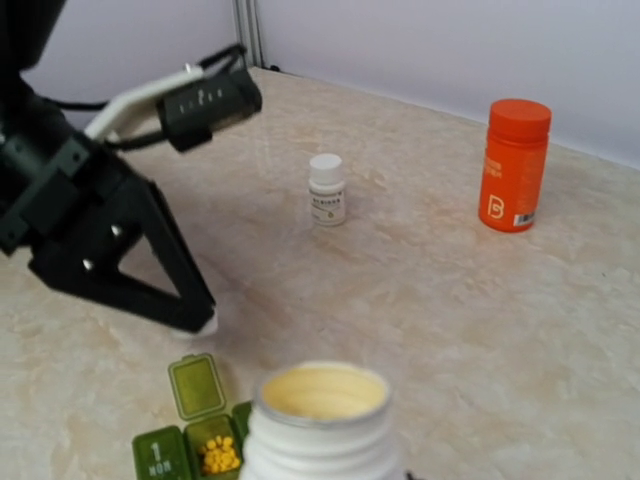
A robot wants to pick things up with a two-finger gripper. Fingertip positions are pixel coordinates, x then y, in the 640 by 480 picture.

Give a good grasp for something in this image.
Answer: [[298, 194], [357, 190]]

